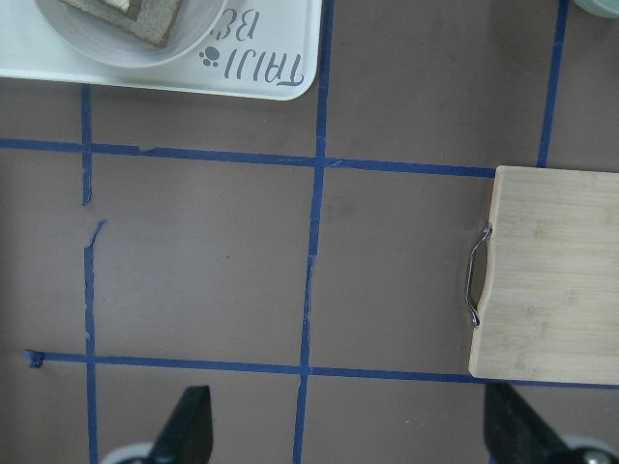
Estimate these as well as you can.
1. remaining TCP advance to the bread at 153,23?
~0.289 meters.
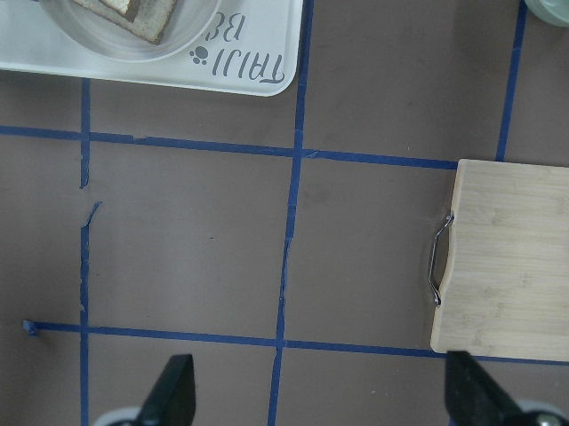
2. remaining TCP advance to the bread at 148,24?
~0.292 meters.
